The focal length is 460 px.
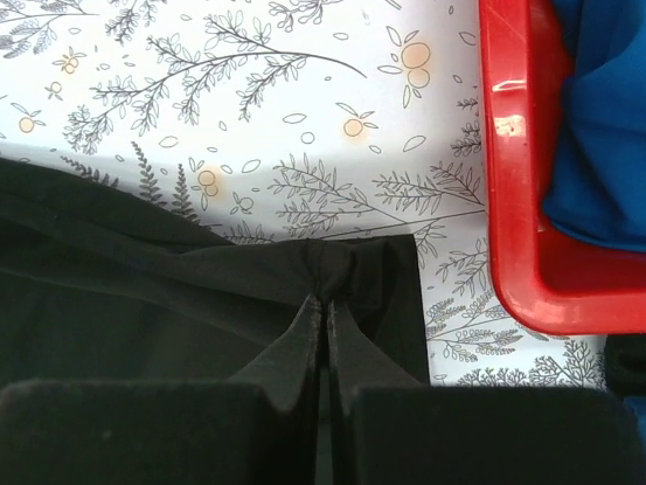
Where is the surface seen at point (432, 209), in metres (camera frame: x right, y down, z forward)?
(0.052, -0.015, 0.216)

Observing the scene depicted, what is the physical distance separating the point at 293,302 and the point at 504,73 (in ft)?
0.413

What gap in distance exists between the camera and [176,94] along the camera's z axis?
0.752 ft

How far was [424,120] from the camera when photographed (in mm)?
210

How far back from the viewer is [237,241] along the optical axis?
0.236m

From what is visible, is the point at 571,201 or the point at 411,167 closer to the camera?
the point at 571,201

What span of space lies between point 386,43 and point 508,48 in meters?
0.090

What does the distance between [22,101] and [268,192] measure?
14.3cm

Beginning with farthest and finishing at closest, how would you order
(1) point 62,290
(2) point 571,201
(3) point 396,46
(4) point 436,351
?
(1) point 62,290, (4) point 436,351, (3) point 396,46, (2) point 571,201

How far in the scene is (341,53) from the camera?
21.2cm

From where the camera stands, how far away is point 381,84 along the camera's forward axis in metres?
0.211

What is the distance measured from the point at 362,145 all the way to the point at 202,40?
0.093 m

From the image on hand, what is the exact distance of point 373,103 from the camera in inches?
8.38

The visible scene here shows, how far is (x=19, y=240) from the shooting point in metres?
0.245

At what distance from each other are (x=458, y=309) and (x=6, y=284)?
0.246 m

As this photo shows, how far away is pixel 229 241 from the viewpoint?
21.8cm

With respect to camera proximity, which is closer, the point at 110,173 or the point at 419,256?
the point at 419,256

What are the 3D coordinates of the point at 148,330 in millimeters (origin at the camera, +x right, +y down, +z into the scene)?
(-92, 46, 243)

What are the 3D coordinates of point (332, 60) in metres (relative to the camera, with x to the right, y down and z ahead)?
(0.004, -0.085, 0.213)

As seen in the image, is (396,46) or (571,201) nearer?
(571,201)

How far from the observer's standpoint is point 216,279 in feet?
0.694

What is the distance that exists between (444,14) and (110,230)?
0.608 ft

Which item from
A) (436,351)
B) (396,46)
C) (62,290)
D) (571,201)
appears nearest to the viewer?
(571,201)
